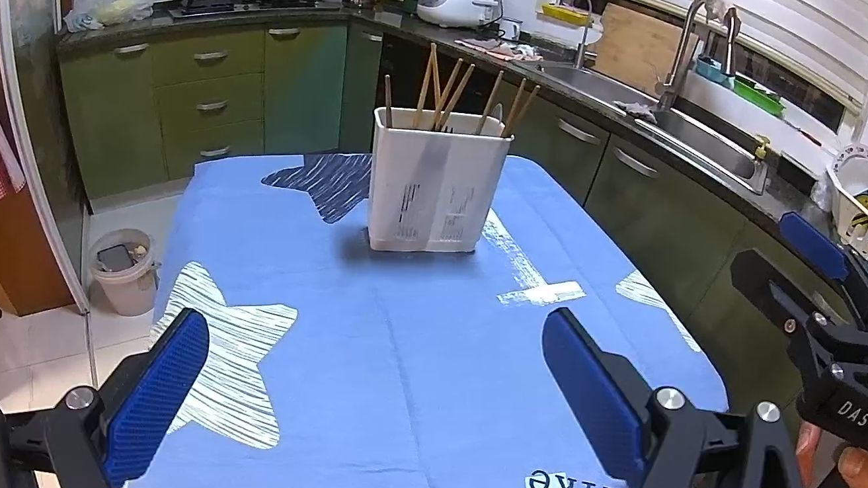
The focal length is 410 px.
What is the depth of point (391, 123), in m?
0.44
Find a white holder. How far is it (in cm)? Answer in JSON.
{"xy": [431, 190], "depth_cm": 43.6}
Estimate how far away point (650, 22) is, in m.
1.12
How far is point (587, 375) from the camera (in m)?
0.08
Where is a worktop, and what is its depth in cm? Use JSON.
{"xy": [411, 362], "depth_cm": 35.2}
